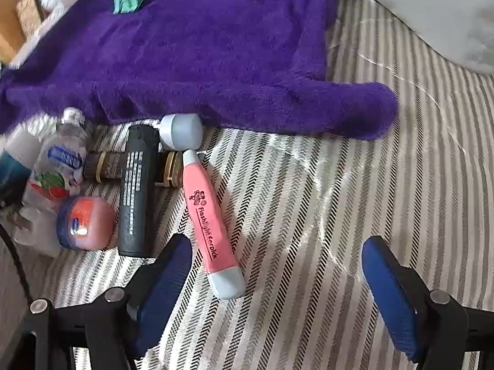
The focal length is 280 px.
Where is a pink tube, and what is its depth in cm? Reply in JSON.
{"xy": [226, 281], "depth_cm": 12.7}
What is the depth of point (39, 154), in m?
0.146
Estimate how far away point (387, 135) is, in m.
0.167
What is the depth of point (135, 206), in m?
0.144
